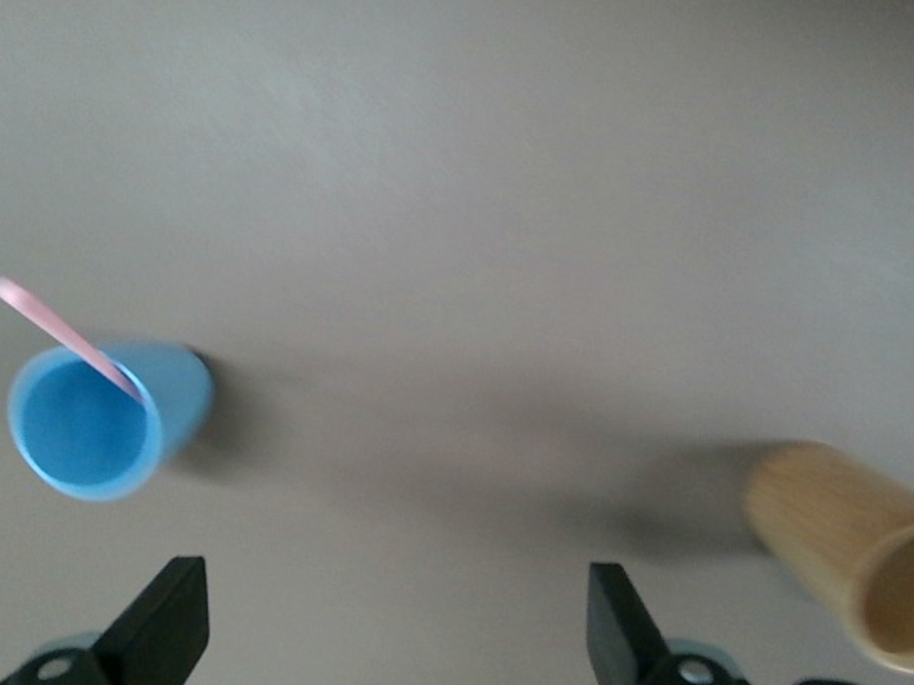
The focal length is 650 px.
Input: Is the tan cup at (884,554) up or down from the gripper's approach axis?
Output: down
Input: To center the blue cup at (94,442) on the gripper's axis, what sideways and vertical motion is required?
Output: left 8.0 in, then down 1.2 in
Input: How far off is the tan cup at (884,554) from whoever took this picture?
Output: 12.5 in
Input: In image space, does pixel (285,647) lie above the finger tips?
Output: no
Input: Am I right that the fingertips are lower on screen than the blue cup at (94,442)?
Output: yes
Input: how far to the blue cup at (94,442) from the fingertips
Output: 12.1 in
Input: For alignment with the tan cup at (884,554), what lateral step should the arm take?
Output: right 9.0 in
